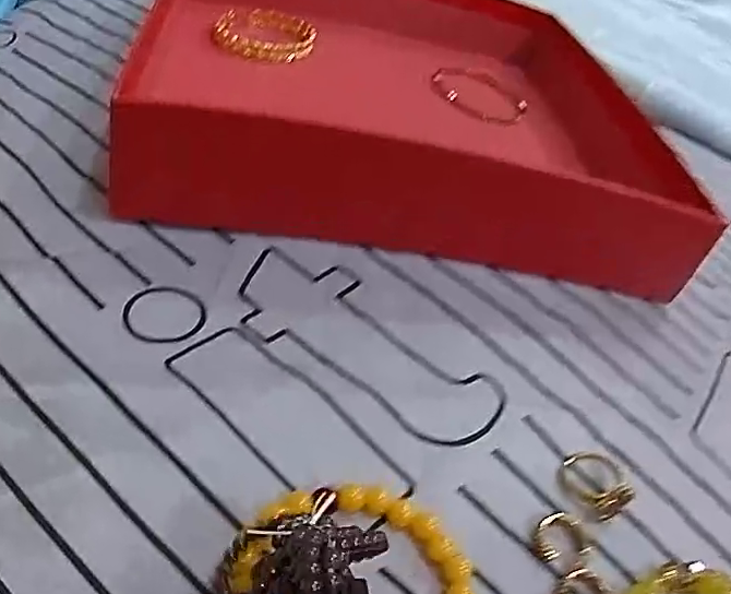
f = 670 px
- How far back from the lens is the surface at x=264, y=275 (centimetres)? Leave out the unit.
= 22.6
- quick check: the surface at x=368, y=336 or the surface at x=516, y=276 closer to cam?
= surface at x=368, y=336
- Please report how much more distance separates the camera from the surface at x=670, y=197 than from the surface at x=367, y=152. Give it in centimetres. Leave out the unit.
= 7.3
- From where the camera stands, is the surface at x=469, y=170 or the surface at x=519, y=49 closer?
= surface at x=469, y=170
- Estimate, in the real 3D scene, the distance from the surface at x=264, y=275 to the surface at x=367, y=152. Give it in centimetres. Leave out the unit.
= 5.4
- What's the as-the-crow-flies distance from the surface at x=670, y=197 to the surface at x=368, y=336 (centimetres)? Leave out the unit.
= 17.3
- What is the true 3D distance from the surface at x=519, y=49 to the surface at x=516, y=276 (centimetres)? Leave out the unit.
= 24.7
